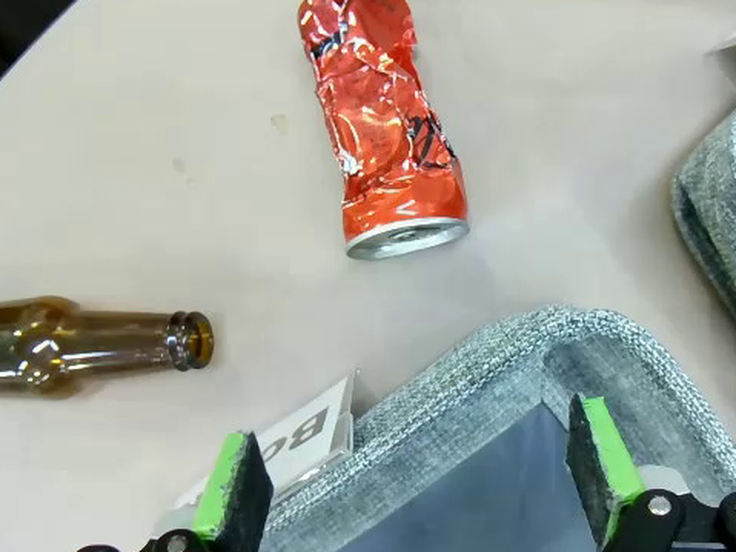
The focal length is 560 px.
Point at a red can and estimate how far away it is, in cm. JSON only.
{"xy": [378, 120], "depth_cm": 22.0}
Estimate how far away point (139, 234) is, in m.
0.277
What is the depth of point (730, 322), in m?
0.228
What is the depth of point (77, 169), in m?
0.288
